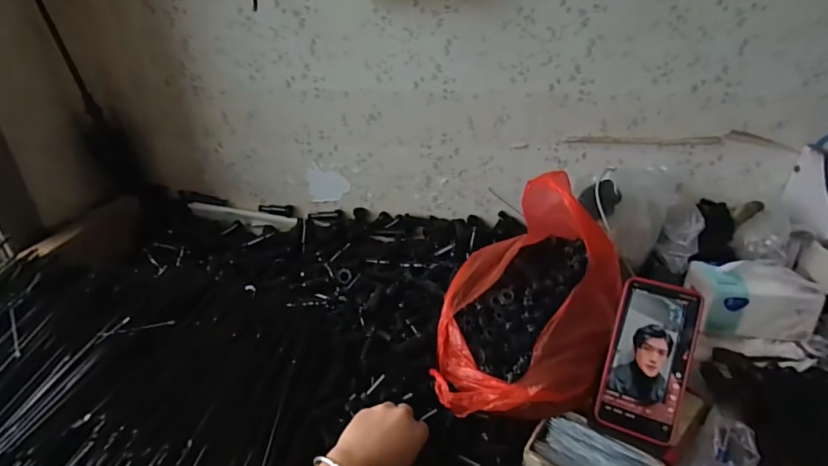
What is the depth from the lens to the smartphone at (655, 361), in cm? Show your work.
Opposite edges: (668, 283), (632, 436)
Physical size across the line of sight ≈ 16.9 cm
Apparent size = sqrt((668 - 632)^2 + (436 - 283)^2) = 157 px
Focal length ≈ 450 px
Depth = focal length * physical size / apparent size = 450 * 16.9 / 157 = 48.4 cm
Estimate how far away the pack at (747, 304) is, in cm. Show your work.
Opposite edges: (684, 286), (825, 295)
Physical size across the line of sight ≈ 20.7 cm
Apparent size = sqrt((825 - 684)^2 + (295 - 286)^2) = 141 px
Depth = focal length * physical size / apparent size = 450 * 20.7 / 141 = 66.1 cm
